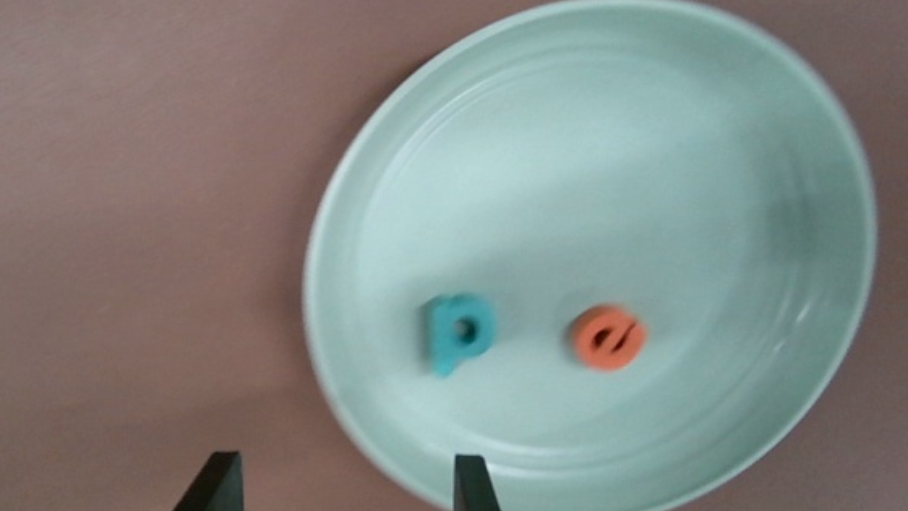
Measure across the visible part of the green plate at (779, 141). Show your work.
Actual span ≈ 19.5 cm
Edge pixels: (318, 212), (864, 306)
Span in pixels = √((864 - 318)² + (306 - 212)²) = 554 px
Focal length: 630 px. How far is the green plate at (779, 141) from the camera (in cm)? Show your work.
Distance = focal length × actual span / span in pixels = 630 × 19.5 / 554 = 22.2 cm
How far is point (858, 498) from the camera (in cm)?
27.9
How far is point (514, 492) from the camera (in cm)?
25.6
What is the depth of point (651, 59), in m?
0.21
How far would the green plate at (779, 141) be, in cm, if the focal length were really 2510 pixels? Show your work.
Distance = focal length × actual span / span in pixels = 2510 × 19.5 / 554 = 88.3 cm
